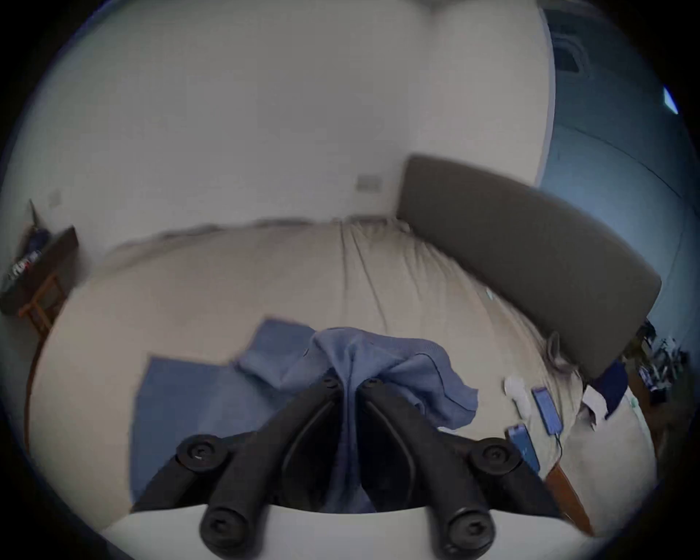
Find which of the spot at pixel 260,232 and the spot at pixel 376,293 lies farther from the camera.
the spot at pixel 260,232
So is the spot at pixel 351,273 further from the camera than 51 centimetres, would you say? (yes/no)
yes
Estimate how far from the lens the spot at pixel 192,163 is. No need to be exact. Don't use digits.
seventy-two centimetres
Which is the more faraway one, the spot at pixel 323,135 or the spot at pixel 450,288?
the spot at pixel 323,135
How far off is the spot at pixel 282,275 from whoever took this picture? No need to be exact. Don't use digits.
sixty-eight centimetres
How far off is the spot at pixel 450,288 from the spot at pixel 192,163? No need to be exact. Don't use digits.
one hundred thirty-two centimetres
